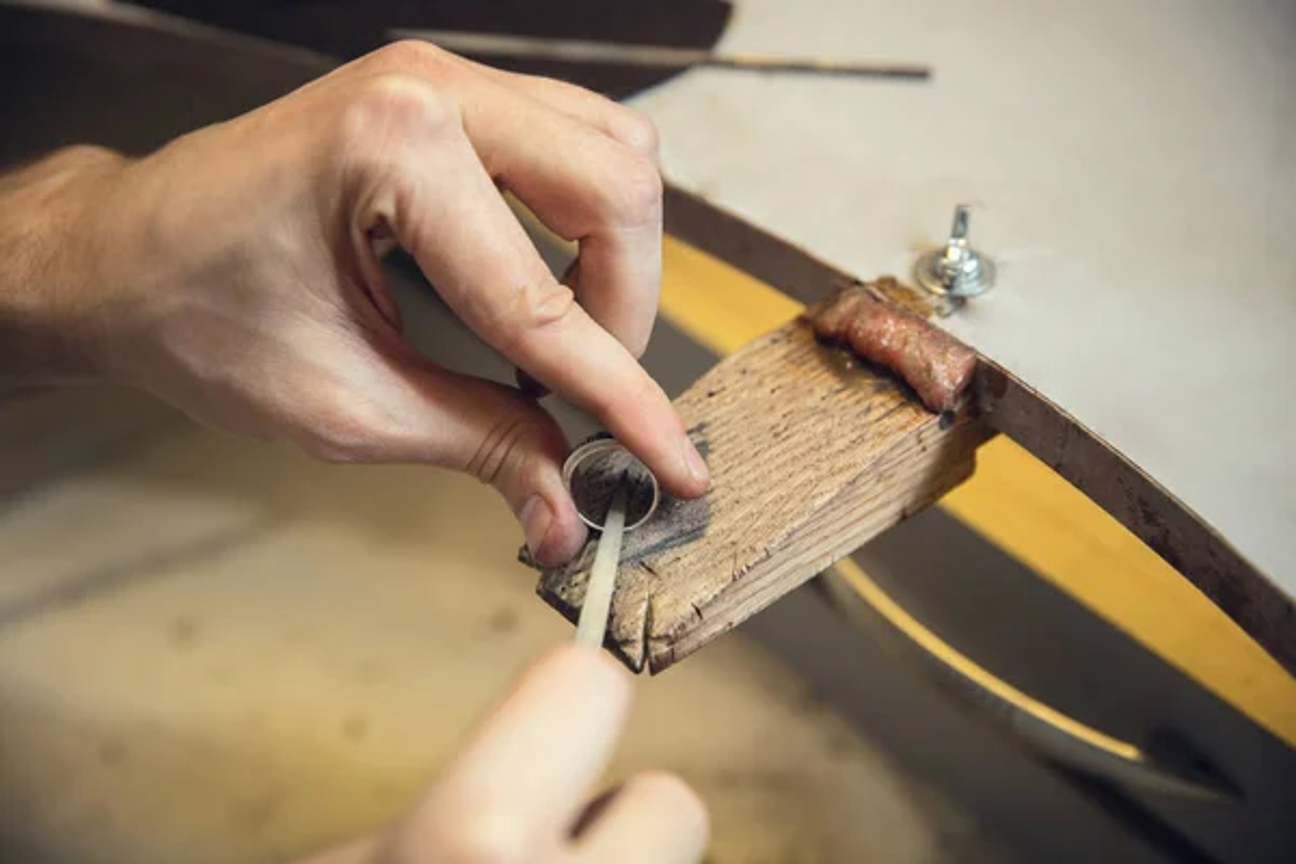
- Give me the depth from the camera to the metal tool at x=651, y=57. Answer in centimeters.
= 46.5
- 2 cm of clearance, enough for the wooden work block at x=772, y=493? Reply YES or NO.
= NO
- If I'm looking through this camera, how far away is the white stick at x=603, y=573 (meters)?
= 0.342
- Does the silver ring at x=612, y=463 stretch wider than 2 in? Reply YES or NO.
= NO
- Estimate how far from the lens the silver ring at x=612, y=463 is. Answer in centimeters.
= 36.7
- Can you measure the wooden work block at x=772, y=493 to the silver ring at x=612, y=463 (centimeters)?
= 3.5
